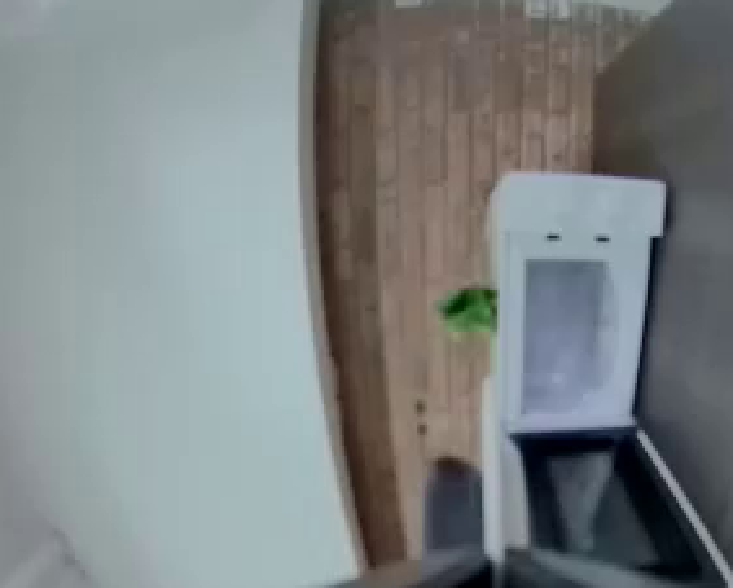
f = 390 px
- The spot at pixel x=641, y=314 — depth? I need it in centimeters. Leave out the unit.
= 50.8
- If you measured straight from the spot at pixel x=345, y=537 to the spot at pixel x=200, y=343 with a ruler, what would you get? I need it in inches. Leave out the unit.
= 25.8
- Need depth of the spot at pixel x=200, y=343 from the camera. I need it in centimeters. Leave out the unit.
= 100.0
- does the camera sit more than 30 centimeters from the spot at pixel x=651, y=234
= yes
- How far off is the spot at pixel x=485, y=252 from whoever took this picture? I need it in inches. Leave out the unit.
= 35.9
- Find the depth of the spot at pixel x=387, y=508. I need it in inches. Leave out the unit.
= 43.6
